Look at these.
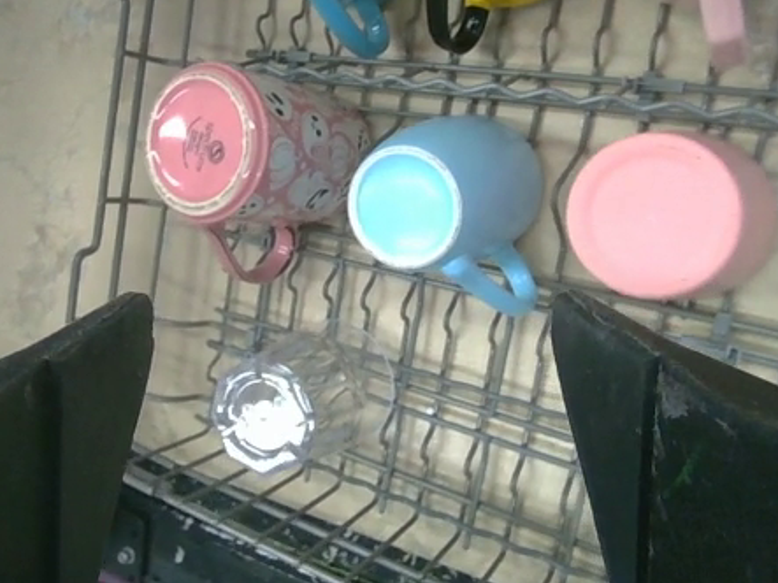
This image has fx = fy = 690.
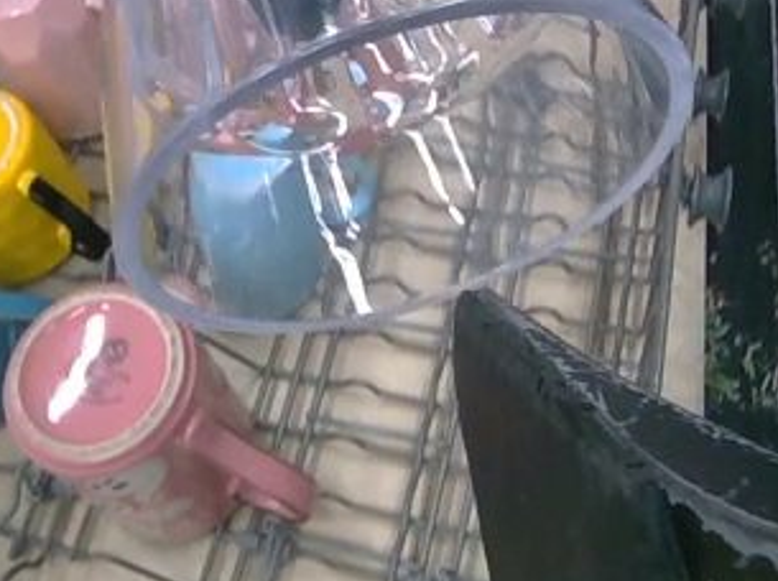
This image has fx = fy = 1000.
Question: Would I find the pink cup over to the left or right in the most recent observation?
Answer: Left.

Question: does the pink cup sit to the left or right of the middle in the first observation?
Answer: Left.

